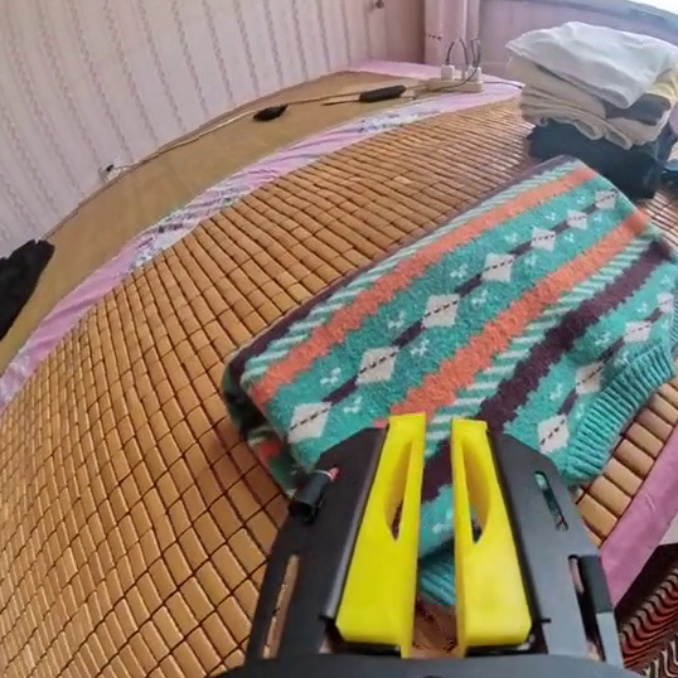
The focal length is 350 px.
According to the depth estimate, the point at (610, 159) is 21.3 inches from the camera.
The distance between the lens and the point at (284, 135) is 44.2 inches.
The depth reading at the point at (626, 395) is 10.7 inches.
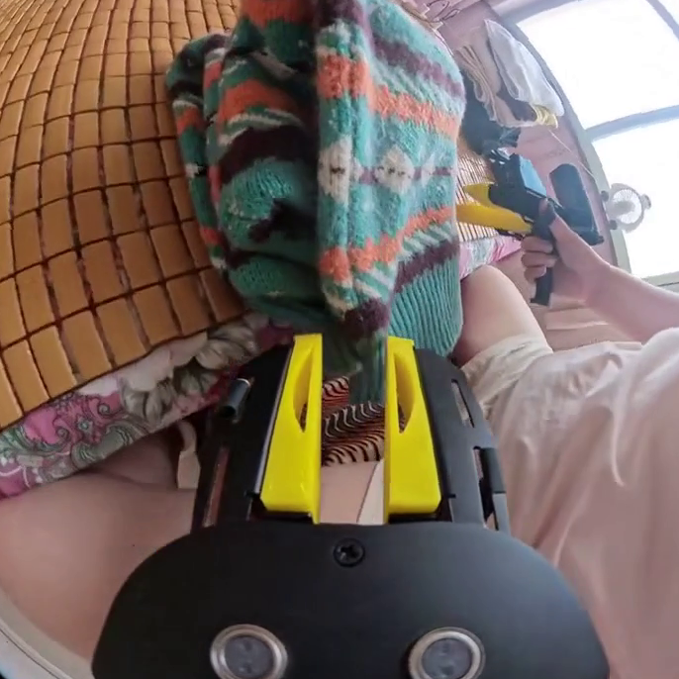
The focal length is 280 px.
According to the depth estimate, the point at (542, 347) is 15.4 inches from the camera.
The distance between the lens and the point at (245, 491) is 2.5 inches.
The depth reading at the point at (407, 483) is 2.5 inches.
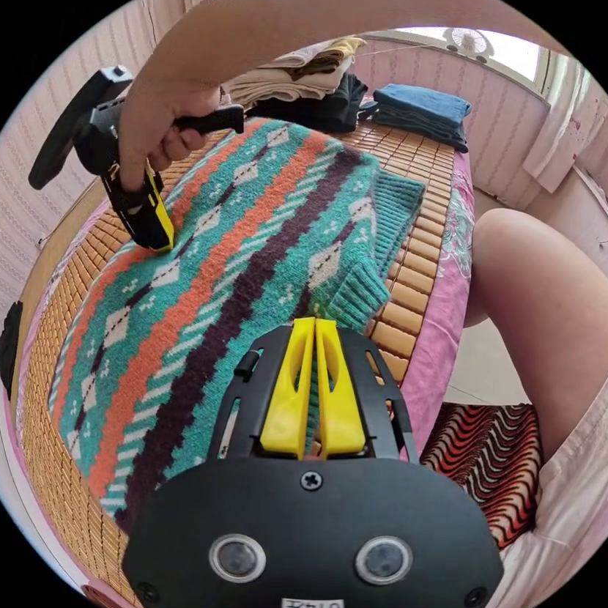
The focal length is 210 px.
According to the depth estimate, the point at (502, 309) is 8.3 inches from the camera.
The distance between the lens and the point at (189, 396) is 5.6 inches.
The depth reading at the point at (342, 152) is 10.0 inches.
